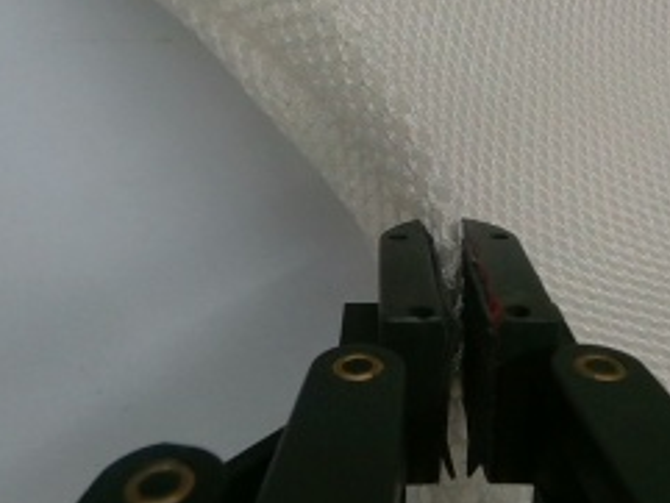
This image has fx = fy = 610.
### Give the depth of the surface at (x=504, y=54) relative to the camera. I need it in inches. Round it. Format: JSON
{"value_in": 7}

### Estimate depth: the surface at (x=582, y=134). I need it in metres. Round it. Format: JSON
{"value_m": 0.18}

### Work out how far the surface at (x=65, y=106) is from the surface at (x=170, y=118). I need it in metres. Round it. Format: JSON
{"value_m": 0.03}

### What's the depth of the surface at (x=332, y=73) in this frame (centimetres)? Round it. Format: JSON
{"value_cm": 13}

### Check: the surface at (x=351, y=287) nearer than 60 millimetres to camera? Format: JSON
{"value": false}

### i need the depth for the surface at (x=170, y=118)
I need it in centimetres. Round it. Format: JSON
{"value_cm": 17}

